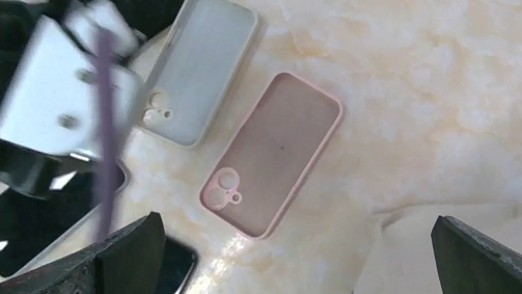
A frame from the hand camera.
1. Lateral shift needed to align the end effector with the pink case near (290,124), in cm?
Left: 1.5 centimetres.
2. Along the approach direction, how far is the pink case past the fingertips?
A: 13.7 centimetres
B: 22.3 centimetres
B
